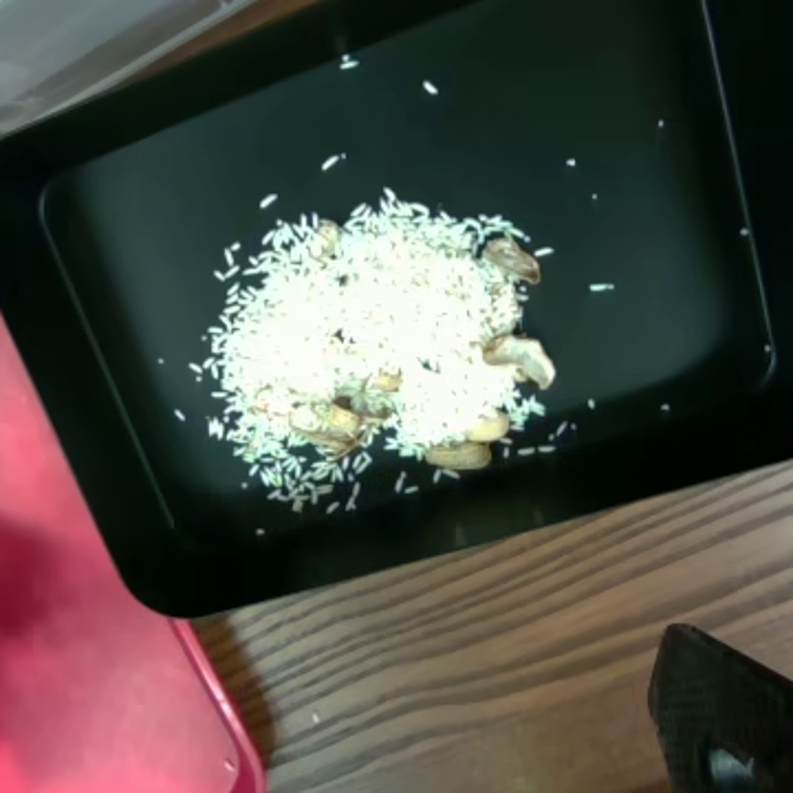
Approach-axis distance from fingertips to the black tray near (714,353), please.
roughly 178 millimeters
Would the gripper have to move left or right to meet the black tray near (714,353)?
right
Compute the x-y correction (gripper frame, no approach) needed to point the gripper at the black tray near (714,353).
151 millimeters right, 25 millimeters down
